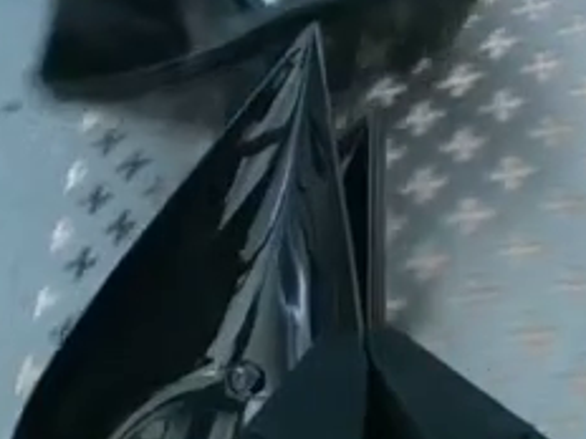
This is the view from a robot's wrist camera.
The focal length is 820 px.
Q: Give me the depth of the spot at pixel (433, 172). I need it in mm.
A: 154 mm
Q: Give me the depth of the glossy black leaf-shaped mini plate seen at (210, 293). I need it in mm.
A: 122 mm
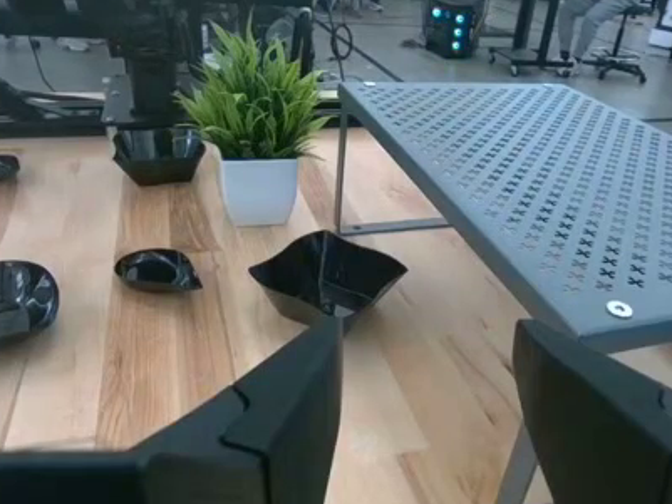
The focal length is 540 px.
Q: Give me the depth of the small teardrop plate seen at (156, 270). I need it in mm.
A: 422 mm
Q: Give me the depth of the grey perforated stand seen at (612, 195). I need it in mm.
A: 286 mm
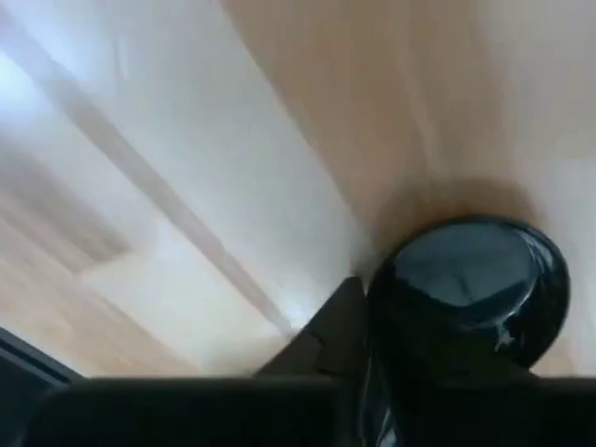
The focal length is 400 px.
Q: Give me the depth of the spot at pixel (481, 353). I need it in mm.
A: 64 mm
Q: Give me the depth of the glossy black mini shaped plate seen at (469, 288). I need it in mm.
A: 107 mm
